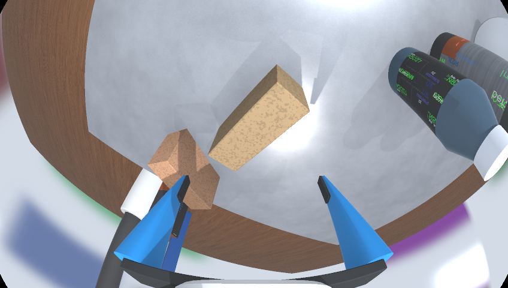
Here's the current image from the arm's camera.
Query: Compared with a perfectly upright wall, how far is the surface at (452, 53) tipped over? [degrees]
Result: 0 deg
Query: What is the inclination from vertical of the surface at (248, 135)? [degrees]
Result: 90 deg
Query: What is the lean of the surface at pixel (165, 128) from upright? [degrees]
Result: 90 deg
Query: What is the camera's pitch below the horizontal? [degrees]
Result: 49 deg
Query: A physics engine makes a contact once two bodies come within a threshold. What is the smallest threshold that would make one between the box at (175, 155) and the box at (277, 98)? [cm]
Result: 4 centimeters
